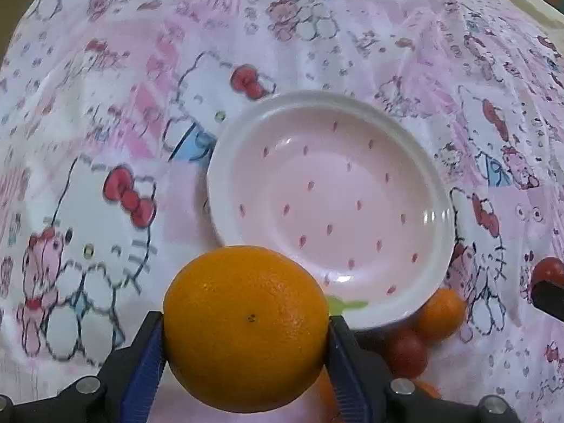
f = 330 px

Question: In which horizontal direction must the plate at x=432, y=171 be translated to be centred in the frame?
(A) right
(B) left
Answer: (B) left

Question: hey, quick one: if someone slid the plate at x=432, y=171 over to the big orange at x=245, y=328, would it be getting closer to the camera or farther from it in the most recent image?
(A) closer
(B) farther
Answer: (A) closer

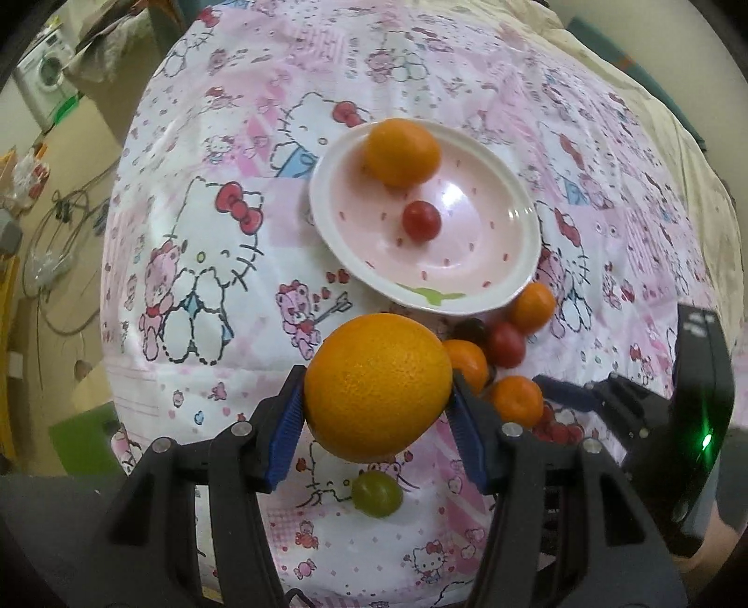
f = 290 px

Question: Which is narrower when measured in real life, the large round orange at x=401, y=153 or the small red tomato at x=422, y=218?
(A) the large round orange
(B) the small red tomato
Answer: (B) the small red tomato

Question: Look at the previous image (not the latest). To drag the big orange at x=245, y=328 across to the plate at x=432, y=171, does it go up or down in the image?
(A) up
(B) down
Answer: (A) up

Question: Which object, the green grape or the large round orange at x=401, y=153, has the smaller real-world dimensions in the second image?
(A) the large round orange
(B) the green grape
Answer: (B) the green grape

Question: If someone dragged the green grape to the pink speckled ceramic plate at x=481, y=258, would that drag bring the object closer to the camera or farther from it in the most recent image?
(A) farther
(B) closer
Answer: (A) farther

